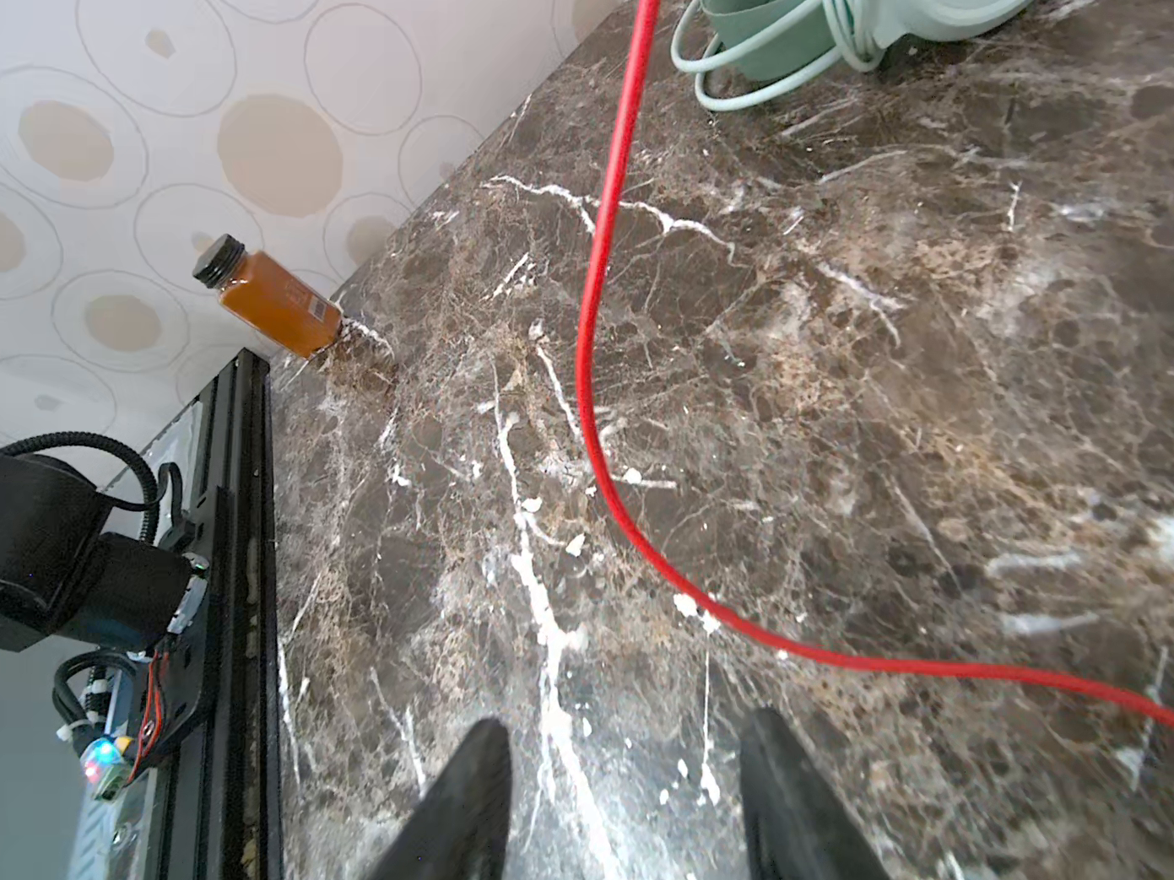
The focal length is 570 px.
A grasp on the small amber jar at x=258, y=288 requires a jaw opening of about 0.052 metres.
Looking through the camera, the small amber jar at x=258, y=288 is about 0.462 metres away.
